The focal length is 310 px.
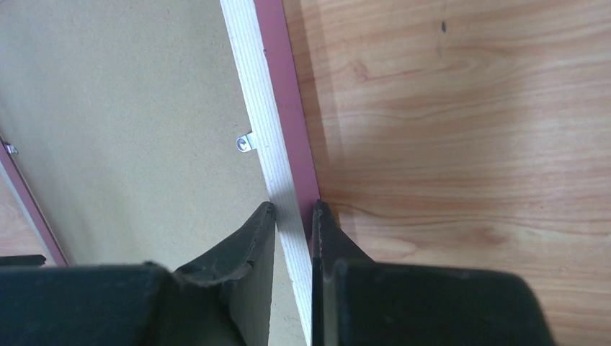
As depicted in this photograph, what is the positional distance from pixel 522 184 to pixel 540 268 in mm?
35

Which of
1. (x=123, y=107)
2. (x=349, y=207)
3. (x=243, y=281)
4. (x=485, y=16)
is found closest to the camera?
(x=243, y=281)

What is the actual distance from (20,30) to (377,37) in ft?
0.863

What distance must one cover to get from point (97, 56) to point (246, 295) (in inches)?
7.85

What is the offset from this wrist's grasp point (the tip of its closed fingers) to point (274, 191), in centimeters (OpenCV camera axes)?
(-0.8, -0.8, 0.0)

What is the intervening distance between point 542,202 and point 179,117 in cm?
17.7

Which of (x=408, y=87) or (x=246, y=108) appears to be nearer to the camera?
(x=408, y=87)

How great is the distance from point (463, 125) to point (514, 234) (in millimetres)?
47

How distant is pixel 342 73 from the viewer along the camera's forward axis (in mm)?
125

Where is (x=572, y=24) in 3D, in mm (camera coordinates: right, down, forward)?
(78, -42, 88)

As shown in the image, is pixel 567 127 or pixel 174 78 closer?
pixel 567 127

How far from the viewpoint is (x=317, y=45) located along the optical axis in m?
0.126

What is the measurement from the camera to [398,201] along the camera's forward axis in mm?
135

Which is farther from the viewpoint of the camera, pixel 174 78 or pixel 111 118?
pixel 111 118

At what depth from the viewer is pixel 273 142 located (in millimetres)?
140

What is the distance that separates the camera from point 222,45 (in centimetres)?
14.8

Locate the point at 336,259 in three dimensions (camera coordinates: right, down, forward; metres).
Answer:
(0.009, 0.022, 0.079)

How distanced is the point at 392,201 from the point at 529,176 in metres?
0.051

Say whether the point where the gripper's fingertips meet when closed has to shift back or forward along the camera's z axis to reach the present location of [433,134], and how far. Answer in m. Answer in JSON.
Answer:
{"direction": "back", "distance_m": 0.032}

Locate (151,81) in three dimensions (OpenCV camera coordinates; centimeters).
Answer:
(-8.8, -5.2, 18.0)

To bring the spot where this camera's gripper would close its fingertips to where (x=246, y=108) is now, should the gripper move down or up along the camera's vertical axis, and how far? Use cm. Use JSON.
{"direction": "up", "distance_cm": 4.9}

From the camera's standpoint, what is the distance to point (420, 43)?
0.355 ft

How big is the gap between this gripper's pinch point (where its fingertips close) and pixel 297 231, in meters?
0.012

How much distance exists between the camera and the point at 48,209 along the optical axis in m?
0.330

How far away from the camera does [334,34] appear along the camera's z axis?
12.1 centimetres

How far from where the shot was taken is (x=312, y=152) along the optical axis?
0.147 m

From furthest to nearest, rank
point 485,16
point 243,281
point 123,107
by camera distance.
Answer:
point 123,107 → point 485,16 → point 243,281
